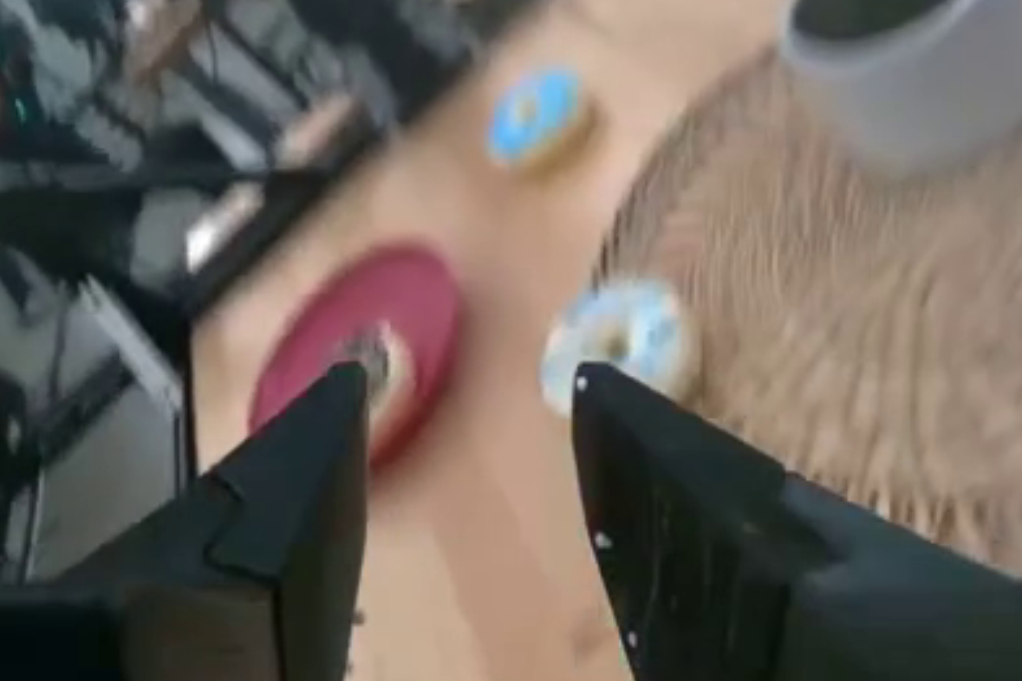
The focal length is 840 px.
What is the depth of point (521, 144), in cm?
60.4
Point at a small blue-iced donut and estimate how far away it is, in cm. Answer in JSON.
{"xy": [628, 328], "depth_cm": 42.3}
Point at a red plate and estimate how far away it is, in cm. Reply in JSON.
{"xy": [391, 287], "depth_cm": 63.9}
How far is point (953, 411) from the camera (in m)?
0.320
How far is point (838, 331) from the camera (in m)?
0.373
